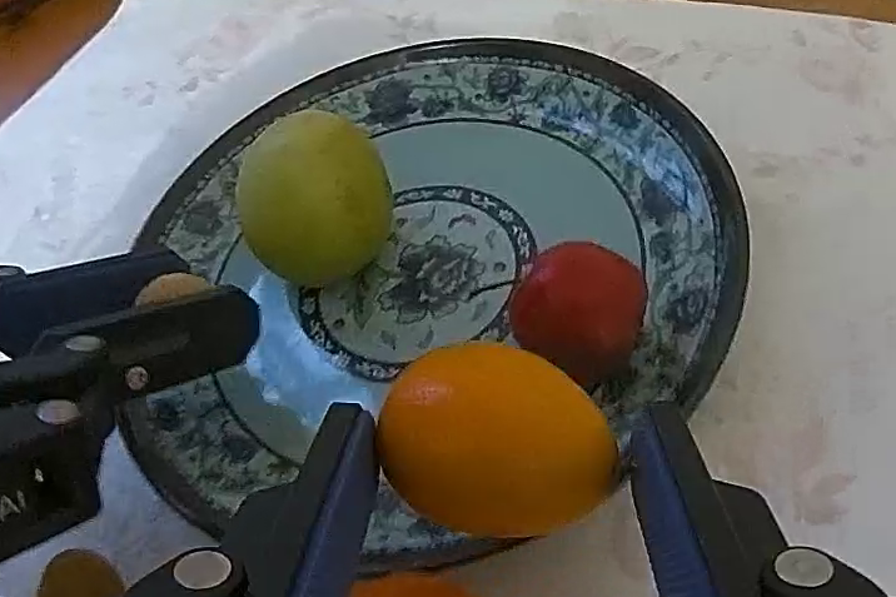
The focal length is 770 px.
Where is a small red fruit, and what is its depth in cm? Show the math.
Pixel: (580, 302)
Edge pixels: (526, 272), (636, 342)
Span in pixels = sqrt((636 - 526)**2 + (342 - 272)**2) = 130 px
Actual span ~ 2.8 cm
Distance from the camera = focal length * actual span / span in pixels = 770 * 2.8 / 130 = 16.6 cm
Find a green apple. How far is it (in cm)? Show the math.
Pixel: (315, 205)
Edge pixels: (280, 120), (346, 277)
Span in pixels = sqrt((346 - 280)**2 + (277 - 120)**2) = 170 px
Actual span ~ 4.5 cm
Distance from the camera = focal length * actual span / span in pixels = 770 * 4.5 / 170 = 20.4 cm
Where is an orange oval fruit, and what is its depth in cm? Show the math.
Pixel: (489, 437)
Edge pixels: (497, 344), (497, 536)
Span in pixels = 536 - 344 = 192 px
Actual span ~ 3.0 cm
Distance from the camera = focal length * actual span / span in pixels = 770 * 3.0 / 192 = 12.0 cm
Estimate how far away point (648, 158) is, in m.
0.216
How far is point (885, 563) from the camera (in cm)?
13.6
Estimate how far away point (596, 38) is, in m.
0.286
